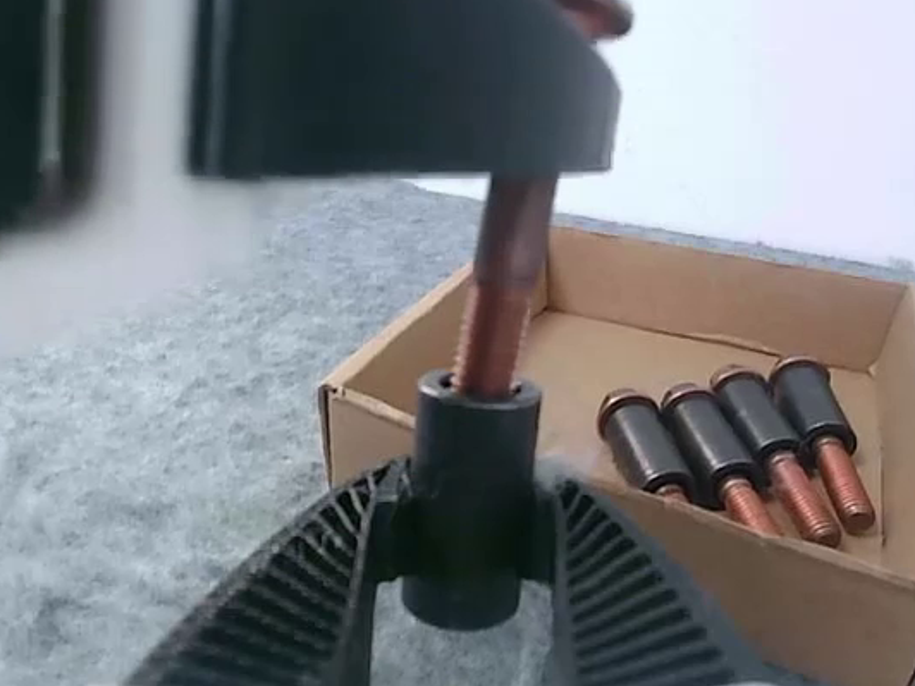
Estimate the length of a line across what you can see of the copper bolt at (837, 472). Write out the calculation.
Actual size ≈ 4.0 cm
Edges: (821, 437), (865, 530)
Size in pixels = sqrt((865 - 821)^2 + (530 - 437)^2) = 103 px
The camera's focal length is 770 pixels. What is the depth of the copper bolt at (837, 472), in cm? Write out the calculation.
Distance = focal length * actual size / size in pixels = 770 * 4.0 / 103 = 29.9 cm
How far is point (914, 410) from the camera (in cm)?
28.8
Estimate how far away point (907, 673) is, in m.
0.20
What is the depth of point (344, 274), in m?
0.46
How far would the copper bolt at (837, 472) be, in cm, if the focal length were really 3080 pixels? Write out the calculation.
Distance = focal length * actual size / size in pixels = 3080 * 4.0 / 103 = 119.6 cm
